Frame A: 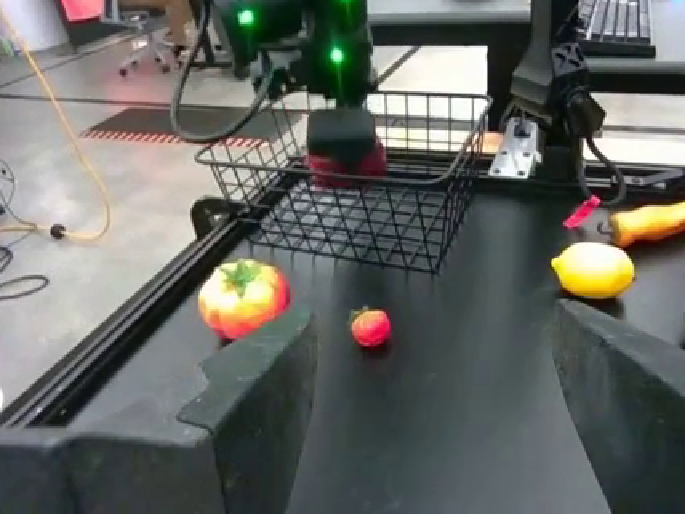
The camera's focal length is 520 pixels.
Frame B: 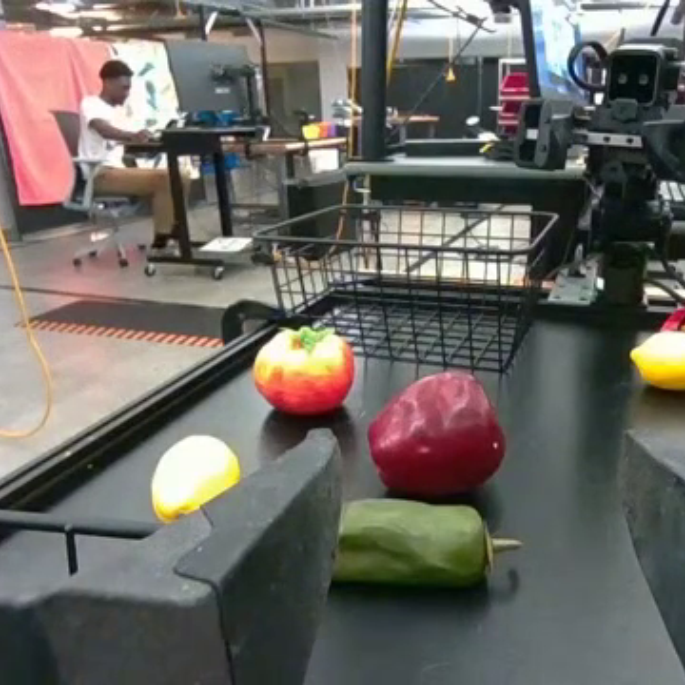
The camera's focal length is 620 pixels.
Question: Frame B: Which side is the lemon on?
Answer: Left.

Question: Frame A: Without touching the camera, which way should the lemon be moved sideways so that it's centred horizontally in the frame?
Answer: Left.

